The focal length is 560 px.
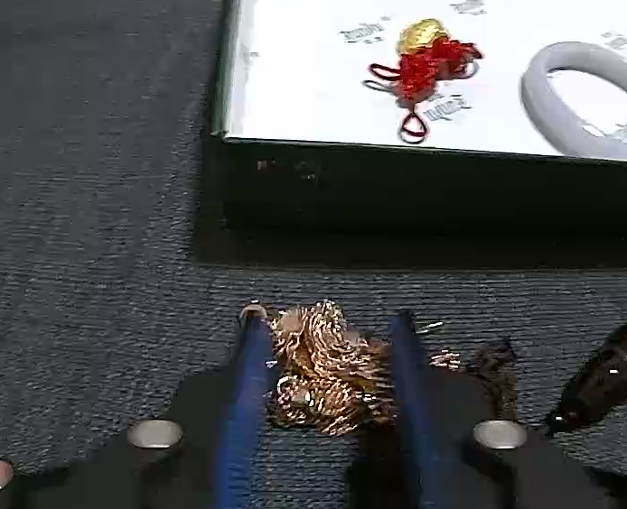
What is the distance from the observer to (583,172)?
125 mm

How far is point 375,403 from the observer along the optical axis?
0.12 m

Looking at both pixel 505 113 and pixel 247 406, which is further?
pixel 505 113

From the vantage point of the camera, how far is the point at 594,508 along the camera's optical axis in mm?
66

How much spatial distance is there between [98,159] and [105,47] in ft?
0.19

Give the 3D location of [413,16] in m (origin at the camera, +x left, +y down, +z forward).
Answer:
(-0.041, -0.097, 0.211)

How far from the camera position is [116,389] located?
120mm

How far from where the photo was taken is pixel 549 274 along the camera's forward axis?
14.8 centimetres

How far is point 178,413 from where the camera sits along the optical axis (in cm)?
8.9

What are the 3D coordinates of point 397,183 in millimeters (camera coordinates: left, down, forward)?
(-19, -16, 128)

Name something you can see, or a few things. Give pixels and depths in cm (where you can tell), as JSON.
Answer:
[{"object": "red knot charm", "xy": [425, 67], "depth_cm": 17.8}, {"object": "pale jade bangle", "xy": [602, 98]}]

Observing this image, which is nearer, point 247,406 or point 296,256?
point 247,406

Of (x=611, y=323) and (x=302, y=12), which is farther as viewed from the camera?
(x=302, y=12)

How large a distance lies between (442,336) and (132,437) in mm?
82

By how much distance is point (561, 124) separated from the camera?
0.17m

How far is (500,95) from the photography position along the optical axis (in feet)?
0.62

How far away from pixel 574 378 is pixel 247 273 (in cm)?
8.7
